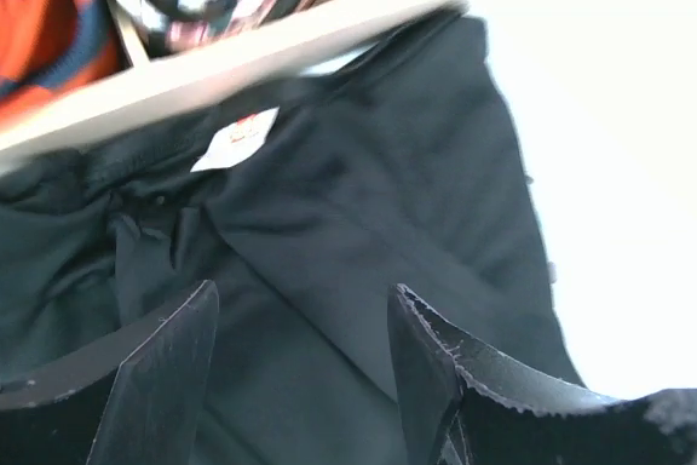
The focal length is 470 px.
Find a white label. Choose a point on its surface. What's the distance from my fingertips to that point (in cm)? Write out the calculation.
Where the fingertips would meet: pixel (301, 292), depth ≈ 14.8 cm
White label: pixel (235, 143), depth ≈ 19.6 cm
Ahead = object depth − fingertip depth = 19.6 − 14.8 = 4.8 cm
Right of the fingertips ≈ -3.0 cm
Down from the fingertips ≈ -5.4 cm
Straight-line distance = √(ahead² + right² + down²) = √(4.8² + (-3.0)² + (-5.4)²) = 7.8 cm
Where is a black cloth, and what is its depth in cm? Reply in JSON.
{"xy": [385, 181], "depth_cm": 21.6}
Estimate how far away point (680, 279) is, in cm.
27.4
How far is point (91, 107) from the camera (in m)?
0.140
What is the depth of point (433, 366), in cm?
9.1
